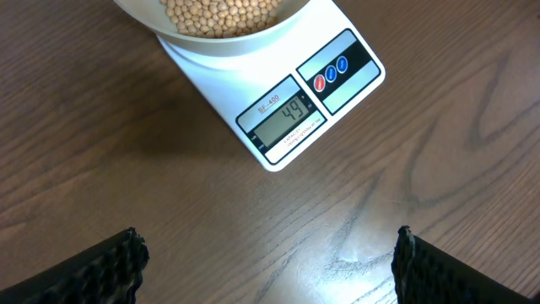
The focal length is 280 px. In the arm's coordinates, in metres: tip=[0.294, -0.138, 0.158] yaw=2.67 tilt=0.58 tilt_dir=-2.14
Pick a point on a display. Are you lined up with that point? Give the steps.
Display: at (291, 113)
Going straight down, the gripper lands at: (259, 209)
Offset right in the image ≈ 0.028 m
Offset up in the image ≈ 0.088 m
Image right, in the arm's axes = (cos(yaw), sin(yaw)) = (cos(2.67), sin(2.67)) = (-0.891, 0.454)
Image up, in the arm's axes = (-sin(yaw), cos(yaw)) = (-0.454, -0.891)
Move = offset right × image right + offset up × image up = 0.028 × (-0.891, 0.454) + 0.088 × (-0.454, -0.891) = (-0.065, -0.066) m
New position = tip + move = (0.294, -0.138) + (-0.065, -0.066) = (0.229, -0.204) m
Distance to move = √((-0.065)² + (-0.066)²) = 0.093 m
Lined up (within 0.02 m)? 0.093 ≥ 0.02, so no
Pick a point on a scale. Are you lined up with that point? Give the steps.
Scale: at (282, 91)
Going straight down, the gripper lands at: (259, 209)
Offset right in the image ≈ 0.019 m
Offset up in the image ≈ 0.107 m
Image right, in the arm's axes = (cos(yaw), sin(yaw)) = (cos(2.67), sin(2.67)) = (-0.891, 0.454)
Image up, in the arm's axes = (-sin(yaw), cos(yaw)) = (-0.454, -0.891)
Move = offset right × image right + offset up × image up = 0.019 × (-0.891, 0.454) + 0.107 × (-0.454, -0.891) = (-0.066, -0.087) m
New position = tip + move = (0.294, -0.138) + (-0.066, -0.087) = (0.228, -0.225) m
Distance to move = √((-0.066)² + (-0.087)²) = 0.109 m
Lined up (within 0.02 m)? 0.109 ≥ 0.02, so no
